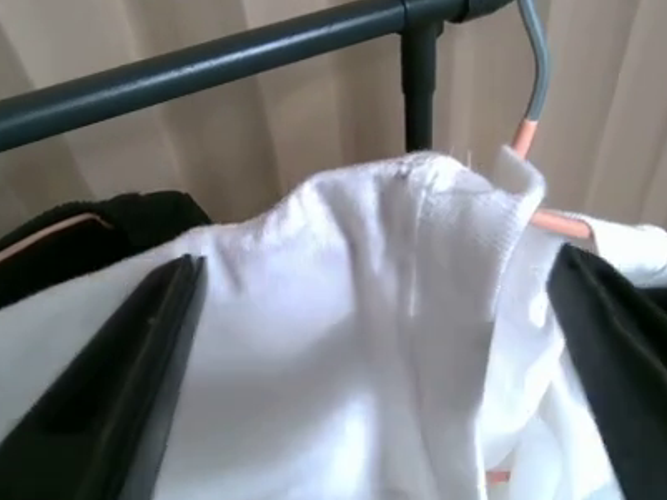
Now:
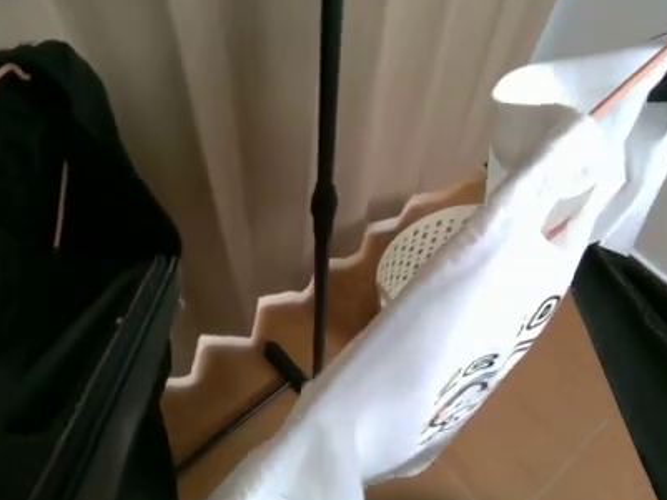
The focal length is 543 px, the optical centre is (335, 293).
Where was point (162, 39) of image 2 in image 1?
[272, 188]
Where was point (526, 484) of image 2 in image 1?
out of view
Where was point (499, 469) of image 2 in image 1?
out of view
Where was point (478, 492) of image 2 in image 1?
out of view
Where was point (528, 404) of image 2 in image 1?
out of view
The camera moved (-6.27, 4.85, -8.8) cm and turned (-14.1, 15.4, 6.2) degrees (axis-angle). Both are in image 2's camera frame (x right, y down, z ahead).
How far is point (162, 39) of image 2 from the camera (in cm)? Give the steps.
Same point in image 1: (272, 188)
Lens distortion: small
Without the rotation = (272, 188) rotated by (14.1, -15.4, -6.2) degrees = (81, 42)
Parallax in x = 81 - 162 = -81 px
Pixels from centre = 81 - 335 = -254 px
Depth = (focal length * move right - pixels from centre * move ahead) / parallax = (543 * (-6.27) - (-254) * (-8.8)) / (-81) = (-3404.61 - 2235.2) / (-81) = -5639.81 / (-81) = 69.6 cm
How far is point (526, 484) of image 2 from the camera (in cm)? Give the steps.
Same point in image 1: out of view, so can't triangulate
Depth ~ 131.5 cm
